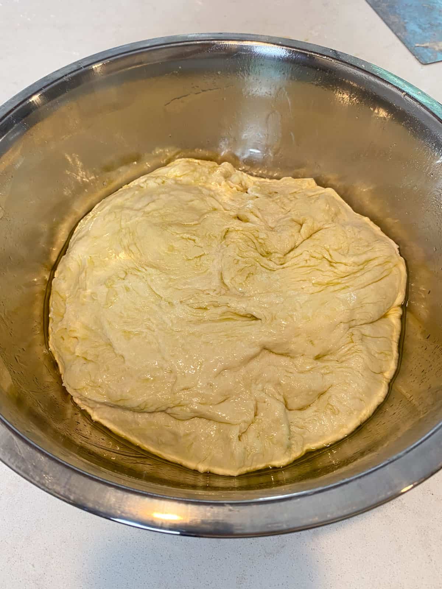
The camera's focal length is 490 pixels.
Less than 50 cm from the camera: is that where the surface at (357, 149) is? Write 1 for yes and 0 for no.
1
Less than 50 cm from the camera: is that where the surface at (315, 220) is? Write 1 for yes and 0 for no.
1
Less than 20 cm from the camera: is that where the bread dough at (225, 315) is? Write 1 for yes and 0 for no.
0
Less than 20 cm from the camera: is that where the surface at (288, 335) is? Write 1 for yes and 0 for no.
0
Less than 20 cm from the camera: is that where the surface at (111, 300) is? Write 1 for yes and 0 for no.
0
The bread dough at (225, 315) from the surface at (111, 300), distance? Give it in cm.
around 7.7 cm
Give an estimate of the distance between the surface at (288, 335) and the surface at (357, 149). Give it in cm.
around 15.1 cm
